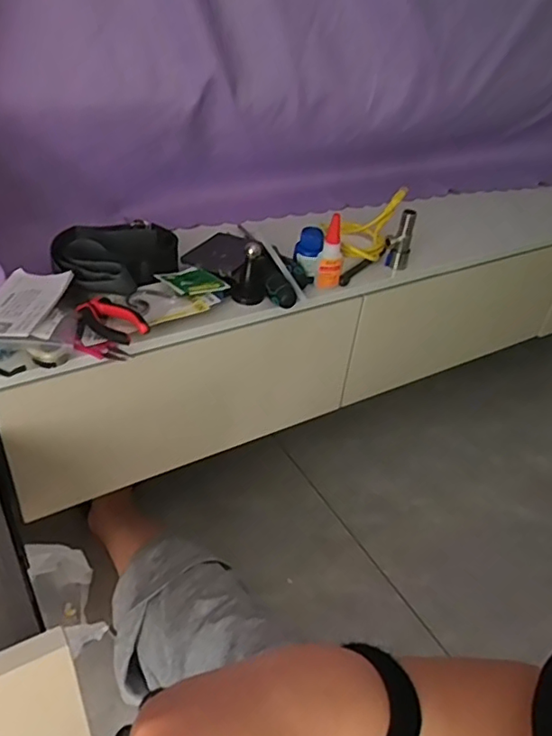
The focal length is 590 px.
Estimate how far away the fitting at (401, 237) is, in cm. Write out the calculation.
Endpoints: (409, 208), (394, 271)
Real size ~ 9.4 cm
Apparent size = sqrt((409 - 394)**2 + (271 - 208)**2) = 65 px
Depth = focal length * real size / apparent size = 590 * 9.4 / 65 = 85.3 cm
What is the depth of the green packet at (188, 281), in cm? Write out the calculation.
Endpoints: (155, 276), (229, 286)
Real size ~ 9.5 cm
Apparent size = sqrt((229 - 155)**2 + (286 - 276)**2) = 75 px
Depth = focal length * real size / apparent size = 590 * 9.5 / 75 = 74.7 cm
